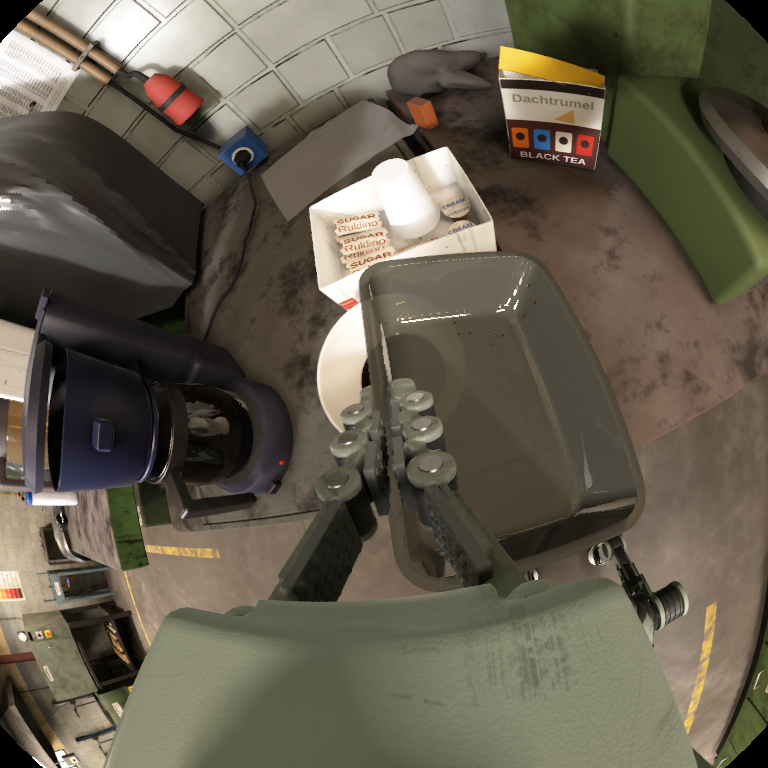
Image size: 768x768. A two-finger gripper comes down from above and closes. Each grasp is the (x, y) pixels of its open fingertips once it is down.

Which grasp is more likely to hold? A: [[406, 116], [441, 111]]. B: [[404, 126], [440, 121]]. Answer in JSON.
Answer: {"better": "A", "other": "slips"}

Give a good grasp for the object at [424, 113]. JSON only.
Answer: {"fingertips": [[410, 125], [437, 106]]}

